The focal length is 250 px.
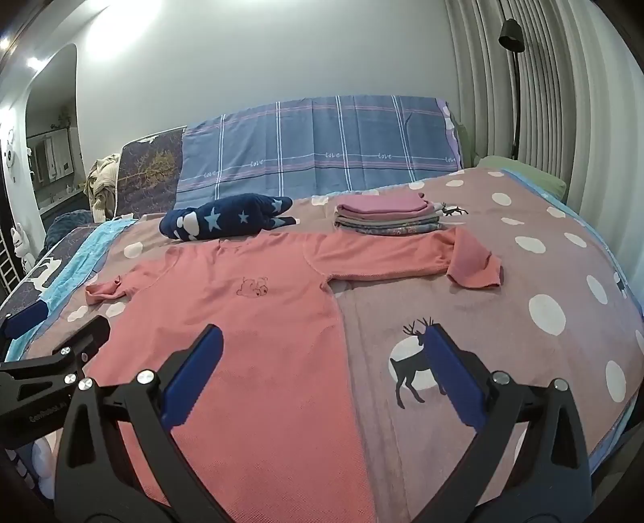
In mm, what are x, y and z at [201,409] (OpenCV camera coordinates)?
(-120, 153, 188)

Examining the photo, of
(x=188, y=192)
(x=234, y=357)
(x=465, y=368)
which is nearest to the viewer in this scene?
(x=465, y=368)

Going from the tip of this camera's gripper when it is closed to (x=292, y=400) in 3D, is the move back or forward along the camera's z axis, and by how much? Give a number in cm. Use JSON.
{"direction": "forward", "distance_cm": 7.1}

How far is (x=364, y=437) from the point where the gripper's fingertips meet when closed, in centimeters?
12.6

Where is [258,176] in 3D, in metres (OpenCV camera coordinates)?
(-0.294, -0.363, 1.068)

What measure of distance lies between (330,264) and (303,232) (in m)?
0.16

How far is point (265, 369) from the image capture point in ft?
0.77

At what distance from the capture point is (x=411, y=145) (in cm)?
109.1

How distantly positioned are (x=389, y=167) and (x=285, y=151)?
49.0 cm

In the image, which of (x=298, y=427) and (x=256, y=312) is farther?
(x=256, y=312)

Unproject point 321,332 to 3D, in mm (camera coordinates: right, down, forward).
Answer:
(-1, 90, 275)

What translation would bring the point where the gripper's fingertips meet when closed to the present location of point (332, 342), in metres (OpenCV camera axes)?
(0.010, 0.060, 0.133)

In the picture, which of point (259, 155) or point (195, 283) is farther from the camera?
point (259, 155)

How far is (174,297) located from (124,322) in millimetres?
105

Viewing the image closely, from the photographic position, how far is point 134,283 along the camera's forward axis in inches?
15.86

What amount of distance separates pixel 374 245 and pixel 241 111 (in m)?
1.12

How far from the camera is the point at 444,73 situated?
3.720ft

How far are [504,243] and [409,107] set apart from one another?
3.509ft

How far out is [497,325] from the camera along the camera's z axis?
23.4 cm

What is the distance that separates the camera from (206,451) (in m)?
0.15

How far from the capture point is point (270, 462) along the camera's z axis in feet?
0.47

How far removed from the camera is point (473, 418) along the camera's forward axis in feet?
0.18

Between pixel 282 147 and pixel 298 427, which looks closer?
pixel 298 427

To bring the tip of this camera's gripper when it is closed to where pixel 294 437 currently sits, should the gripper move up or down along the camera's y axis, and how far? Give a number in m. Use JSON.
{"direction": "down", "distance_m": 0.117}

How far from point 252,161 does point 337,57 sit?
0.79 m

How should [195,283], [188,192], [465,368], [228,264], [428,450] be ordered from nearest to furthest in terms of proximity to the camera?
[465,368]
[428,450]
[195,283]
[228,264]
[188,192]

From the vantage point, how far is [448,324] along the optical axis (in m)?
0.26
